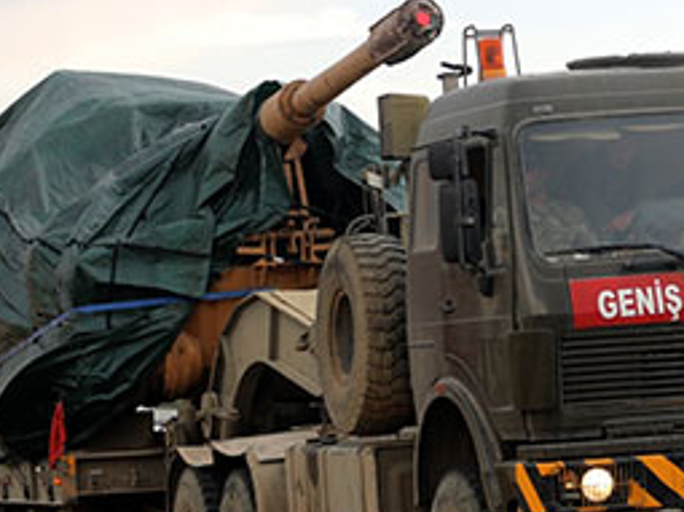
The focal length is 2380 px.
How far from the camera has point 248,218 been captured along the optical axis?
1723 centimetres

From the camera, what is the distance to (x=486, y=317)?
11.9m

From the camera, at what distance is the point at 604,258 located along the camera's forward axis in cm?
1161

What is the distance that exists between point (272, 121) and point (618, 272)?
19.4ft

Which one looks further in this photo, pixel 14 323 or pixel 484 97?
pixel 14 323

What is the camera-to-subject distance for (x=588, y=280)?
37.8ft

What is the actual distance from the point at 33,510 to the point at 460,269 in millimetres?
8400

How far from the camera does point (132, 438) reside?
60.1 feet

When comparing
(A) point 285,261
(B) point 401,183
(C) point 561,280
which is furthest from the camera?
(A) point 285,261

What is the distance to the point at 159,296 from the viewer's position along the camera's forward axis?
1751 cm

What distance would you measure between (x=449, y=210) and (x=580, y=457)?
1469 mm

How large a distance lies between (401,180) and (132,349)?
3.83 m

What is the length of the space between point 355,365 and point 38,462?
601 centimetres

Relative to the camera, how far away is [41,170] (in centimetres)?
1975

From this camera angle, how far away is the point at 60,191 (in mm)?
19642

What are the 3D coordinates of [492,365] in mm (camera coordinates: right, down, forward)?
(750, 549, 11850)

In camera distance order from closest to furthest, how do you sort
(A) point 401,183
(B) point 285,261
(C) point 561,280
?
1. (C) point 561,280
2. (A) point 401,183
3. (B) point 285,261

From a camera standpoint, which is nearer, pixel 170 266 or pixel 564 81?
pixel 564 81

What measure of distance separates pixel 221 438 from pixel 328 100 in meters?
2.48

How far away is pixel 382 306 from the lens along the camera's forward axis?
13565 millimetres

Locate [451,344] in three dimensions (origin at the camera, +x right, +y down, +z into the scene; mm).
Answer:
(578, 465, 12479)

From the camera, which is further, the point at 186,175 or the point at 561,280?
the point at 186,175

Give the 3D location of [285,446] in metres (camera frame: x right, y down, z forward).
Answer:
(-0.36, 1.21, 15.19)
